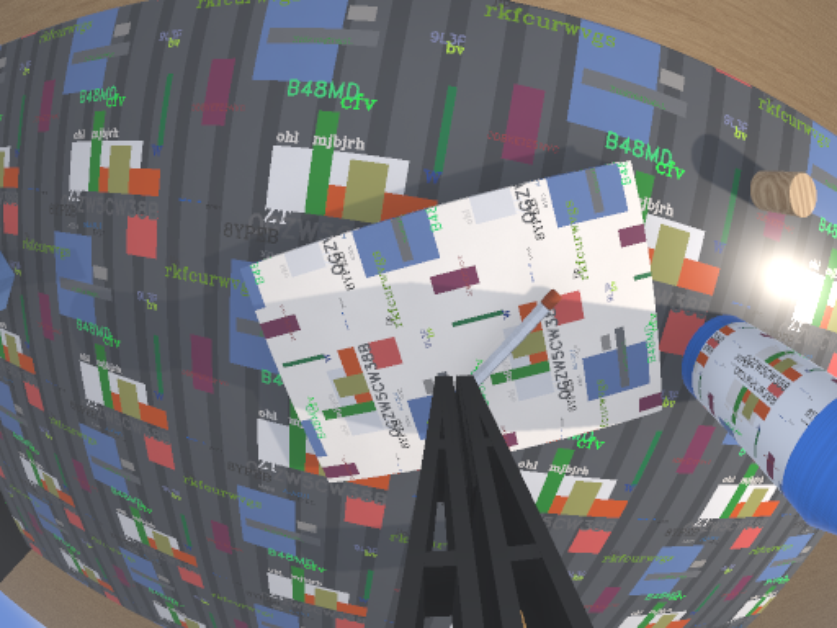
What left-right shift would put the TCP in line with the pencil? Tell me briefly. About 0.041 m right.
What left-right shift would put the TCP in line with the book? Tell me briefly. About 0.011 m right.
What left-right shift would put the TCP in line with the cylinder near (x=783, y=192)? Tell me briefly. About 0.190 m right.
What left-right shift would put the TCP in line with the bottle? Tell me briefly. About 0.151 m right.
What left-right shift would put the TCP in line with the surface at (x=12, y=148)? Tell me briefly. About 0.356 m left.
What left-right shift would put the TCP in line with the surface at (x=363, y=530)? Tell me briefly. About 0.050 m left.
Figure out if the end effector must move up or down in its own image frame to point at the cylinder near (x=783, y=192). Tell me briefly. It has to go up to point at the cylinder near (x=783, y=192).
